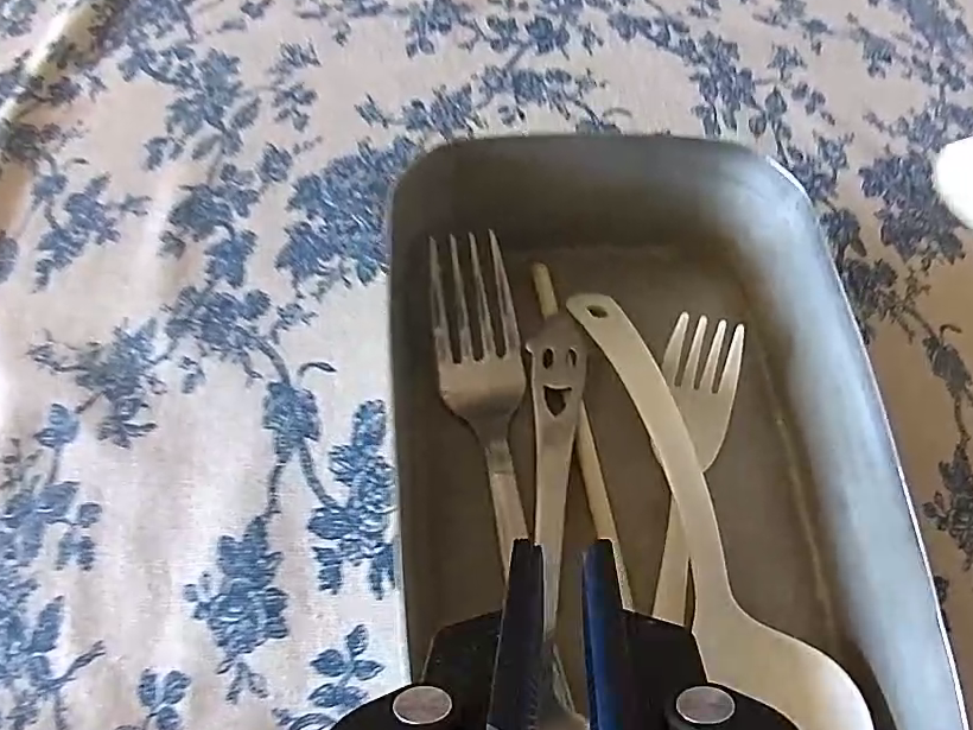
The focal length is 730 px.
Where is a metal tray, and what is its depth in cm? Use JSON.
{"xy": [674, 224], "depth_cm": 24.0}
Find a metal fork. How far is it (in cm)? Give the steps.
Location: (483, 380)
Edge pixels: (468, 235), (498, 544)
Size in the image = √((498 − 468)² + (544 − 235)²) = 310 px
Physical size ≈ 9.4 cm
Depth = focal length × physical size / size in the image = 730 × 9.4 / 310 = 22.1 cm
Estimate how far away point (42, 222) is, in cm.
23.4
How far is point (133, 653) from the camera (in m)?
0.172
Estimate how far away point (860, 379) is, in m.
0.183
